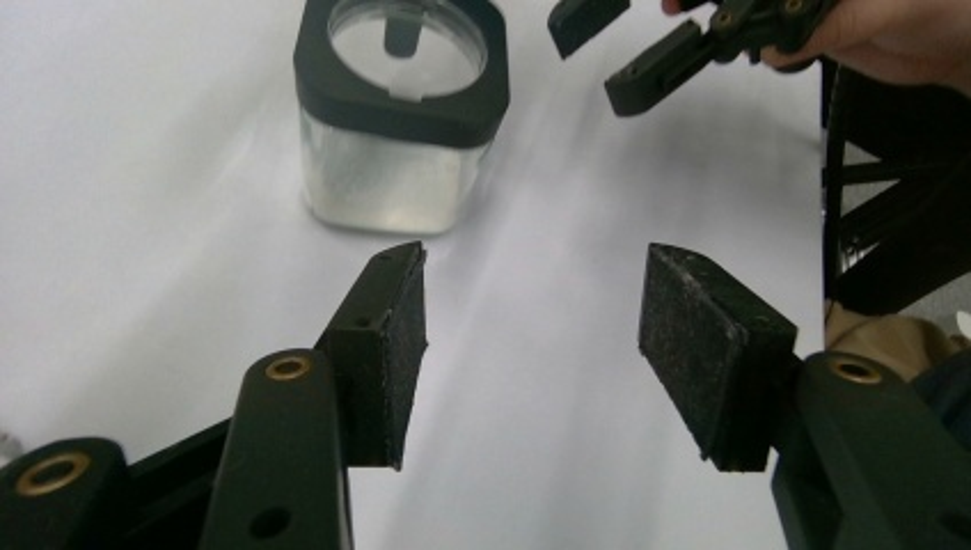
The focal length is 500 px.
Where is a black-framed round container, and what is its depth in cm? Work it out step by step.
Position in the image: (379, 166)
Edges: (301, 116), (502, 116)
Span in the image = 502 - 301 = 201 px
True span ≈ 6.8 cm
Distance from the camera = focal length · true span / span in the image = 500 · 6.8 / 201 = 16.9 cm
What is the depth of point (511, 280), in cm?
24.1
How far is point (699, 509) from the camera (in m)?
0.215
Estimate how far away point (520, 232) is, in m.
0.255
